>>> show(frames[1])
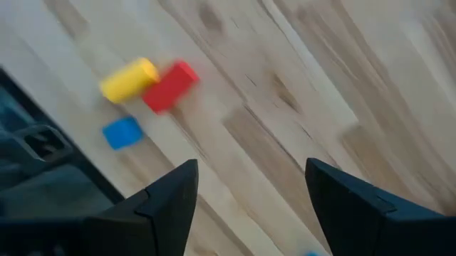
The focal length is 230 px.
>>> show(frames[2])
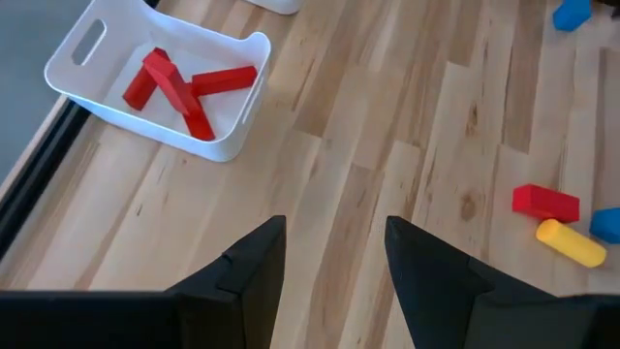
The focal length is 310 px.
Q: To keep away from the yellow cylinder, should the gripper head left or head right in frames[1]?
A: right
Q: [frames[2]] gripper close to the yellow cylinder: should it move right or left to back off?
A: left
